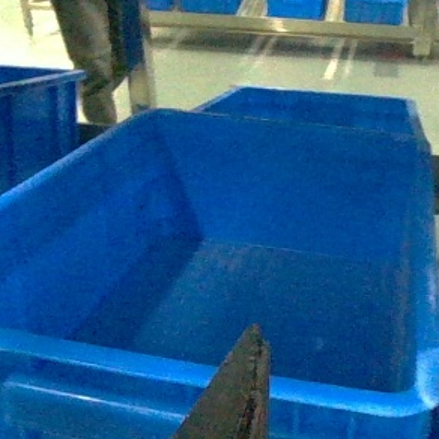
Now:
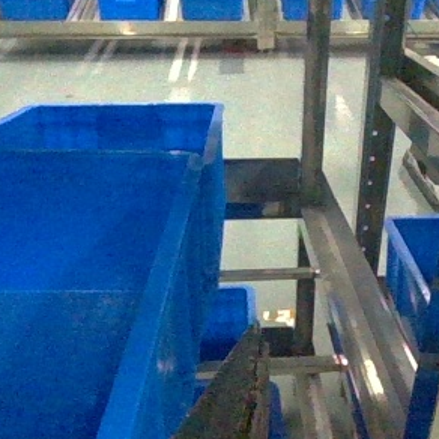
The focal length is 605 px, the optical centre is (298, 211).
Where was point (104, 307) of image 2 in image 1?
[317, 266]
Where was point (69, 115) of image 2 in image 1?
[272, 97]
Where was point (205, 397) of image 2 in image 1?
on the gripper
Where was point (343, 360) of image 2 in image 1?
out of view
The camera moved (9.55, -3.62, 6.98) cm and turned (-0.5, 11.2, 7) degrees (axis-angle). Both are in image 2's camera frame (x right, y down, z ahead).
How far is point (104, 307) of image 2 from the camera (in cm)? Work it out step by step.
In image 1: (317, 266)
Lens distortion: small
With the camera's turn undone = (317, 266) rotated by (0.5, -11.2, -7) degrees = (205, 266)
Disparity in x = 205 - 104 = 101 px
Pixels from centre = 205 - 298 = -93 px
Depth = (focal length · move right - pixels from centre · move ahead) / disparity = (605 · 9.55 - (-93) · 6.98) / 101 = (5777.75 - (-649.14)) / 101 = 6426.89 / 101 = 63.6 cm
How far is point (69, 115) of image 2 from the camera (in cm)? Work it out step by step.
In image 1: (272, 97)
Lens distortion: small
With the camera's turn undone = (272, 97) rotated by (0.5, -11.2, -7) degrees = (136, 99)
Disparity in x = 136 - 69 = 67 px
Pixels from centre = 136 - 298 = -162 px
Depth = (focal length · move right - pixels from centre · move ahead) / disparity = (605 · 9.55 - (-162) · 6.98) / 67 = (5777.75 - (-1130.76)) / 67 = 6908.51 / 67 = 103.1 cm
